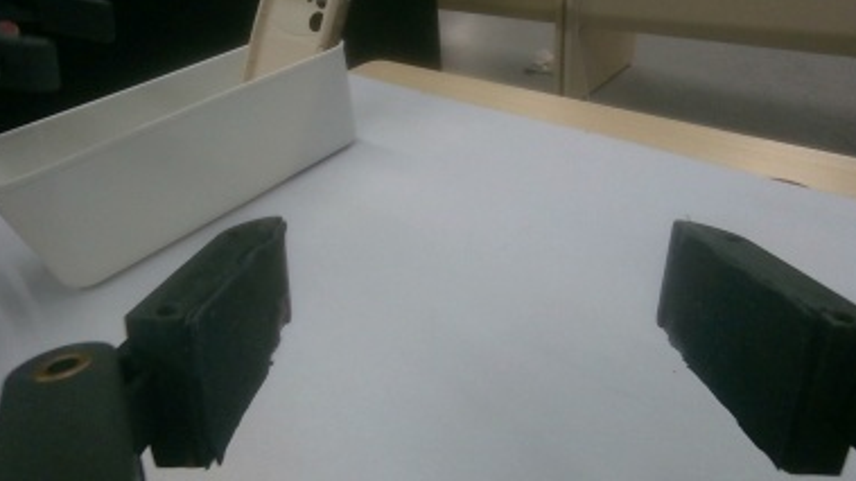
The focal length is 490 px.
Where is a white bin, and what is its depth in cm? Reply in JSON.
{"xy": [118, 172], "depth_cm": 32.3}
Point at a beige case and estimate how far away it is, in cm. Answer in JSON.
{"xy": [297, 23], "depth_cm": 45.1}
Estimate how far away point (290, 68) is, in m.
0.39
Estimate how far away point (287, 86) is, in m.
0.39
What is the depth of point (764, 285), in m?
0.07
